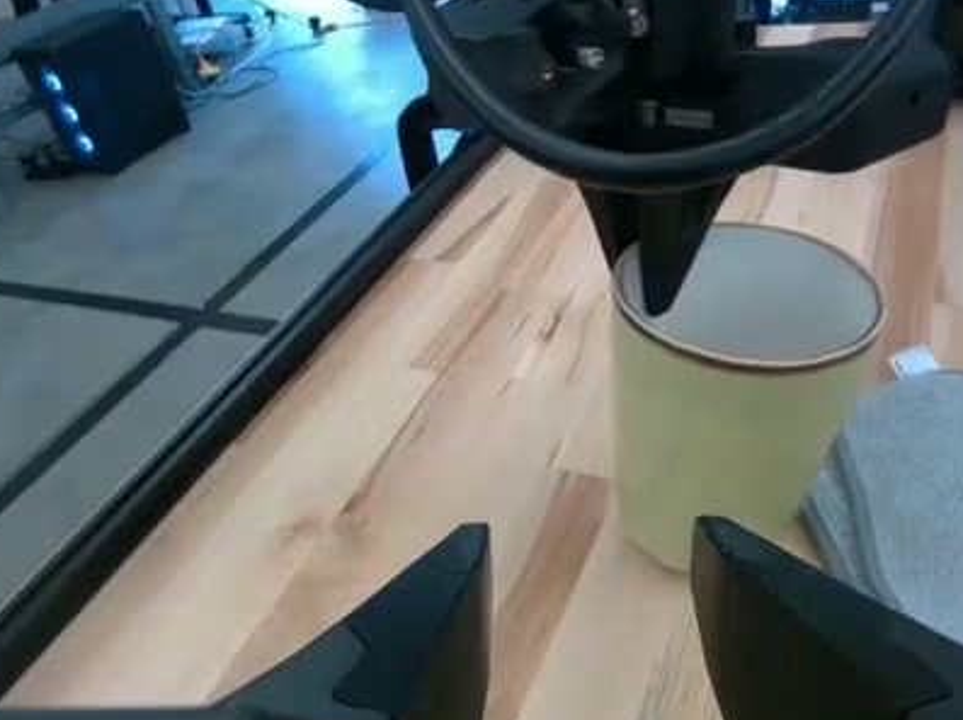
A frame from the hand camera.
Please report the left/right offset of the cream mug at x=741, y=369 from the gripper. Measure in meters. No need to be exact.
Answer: 0.06 meters right or so.
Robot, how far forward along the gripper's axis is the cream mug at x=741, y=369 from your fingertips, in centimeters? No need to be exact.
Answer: I'd say 15 centimeters.
